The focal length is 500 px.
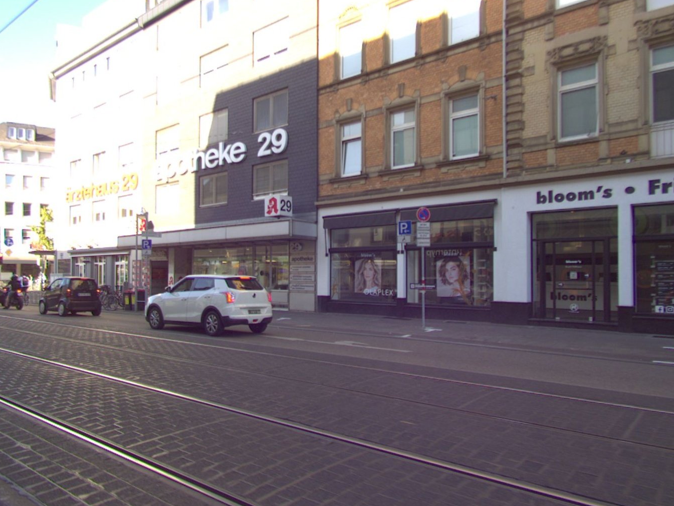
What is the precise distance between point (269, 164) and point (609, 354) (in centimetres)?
1540

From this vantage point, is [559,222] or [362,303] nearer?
[559,222]

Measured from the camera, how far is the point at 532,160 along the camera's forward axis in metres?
15.5

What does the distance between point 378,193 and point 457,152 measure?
10.2ft

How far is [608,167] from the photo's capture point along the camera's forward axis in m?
14.2

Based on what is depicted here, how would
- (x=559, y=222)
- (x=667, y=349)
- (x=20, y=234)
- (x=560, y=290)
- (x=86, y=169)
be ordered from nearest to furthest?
(x=667, y=349), (x=559, y=222), (x=560, y=290), (x=86, y=169), (x=20, y=234)

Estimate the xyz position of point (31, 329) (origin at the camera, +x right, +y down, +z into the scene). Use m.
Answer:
(-8.47, 2.07, 13.09)

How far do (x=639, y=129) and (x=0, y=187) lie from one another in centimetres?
6161

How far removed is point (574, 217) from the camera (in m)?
15.7

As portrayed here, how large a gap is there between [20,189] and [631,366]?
6284 cm

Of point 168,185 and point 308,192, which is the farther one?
point 168,185

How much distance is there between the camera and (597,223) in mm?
17114

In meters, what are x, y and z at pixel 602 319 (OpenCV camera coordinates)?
(8.59, 2.12, 17.19)

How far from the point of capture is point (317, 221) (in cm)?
2047

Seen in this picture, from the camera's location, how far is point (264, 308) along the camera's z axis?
12.7 metres

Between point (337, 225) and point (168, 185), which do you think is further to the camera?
point (168, 185)

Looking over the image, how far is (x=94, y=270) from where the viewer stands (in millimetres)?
31841

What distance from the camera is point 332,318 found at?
1875 cm

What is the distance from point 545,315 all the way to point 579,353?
4.40m

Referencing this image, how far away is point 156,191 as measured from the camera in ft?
90.1

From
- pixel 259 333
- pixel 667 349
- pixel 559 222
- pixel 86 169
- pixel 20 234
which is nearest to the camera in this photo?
pixel 667 349

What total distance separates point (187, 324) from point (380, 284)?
844 centimetres

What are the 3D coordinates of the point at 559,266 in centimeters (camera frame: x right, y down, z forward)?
(802, 48, 1905)
